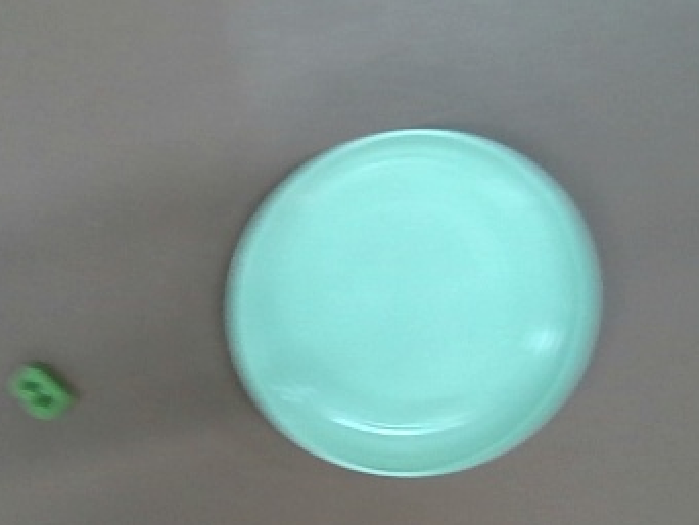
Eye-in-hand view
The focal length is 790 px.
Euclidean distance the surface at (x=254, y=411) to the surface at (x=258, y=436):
0.6 inches
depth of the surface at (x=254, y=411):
18.5 inches
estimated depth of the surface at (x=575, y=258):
17.3 inches
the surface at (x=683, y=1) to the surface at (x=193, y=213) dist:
11.1 inches
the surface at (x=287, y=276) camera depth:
17.7 inches
